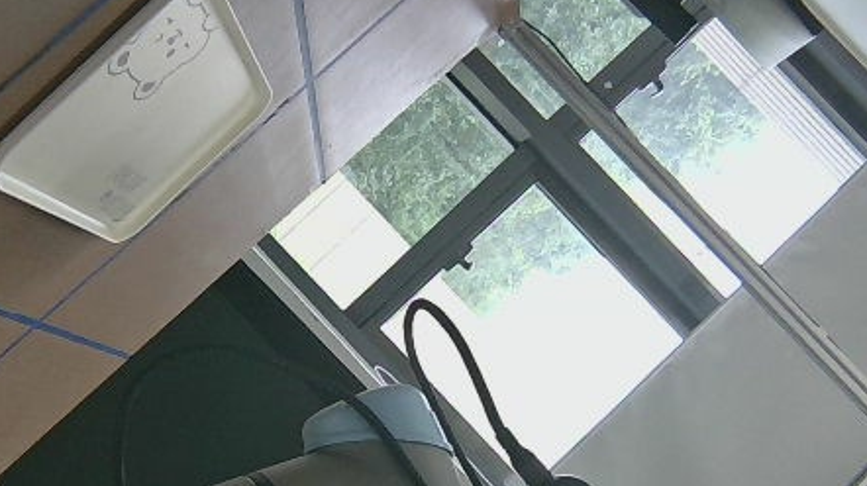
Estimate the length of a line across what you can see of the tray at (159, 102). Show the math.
Real span ≈ 22.1 cm
Opposite edges: (46, 208), (240, 28)
Span in the image = sqrt((240 - 46)^2 + (208 - 28)^2) = 265 px
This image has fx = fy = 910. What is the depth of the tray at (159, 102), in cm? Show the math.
Depth = focal length * real span / span in the image = 910 * 22.1 / 265 = 75.9 cm
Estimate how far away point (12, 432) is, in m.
1.224
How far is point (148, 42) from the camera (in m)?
0.681
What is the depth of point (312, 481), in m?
0.580
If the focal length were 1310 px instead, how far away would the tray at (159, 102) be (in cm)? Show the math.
Depth = focal length * real span / span in the image = 1310 * 22.1 / 265 = 109.2 cm
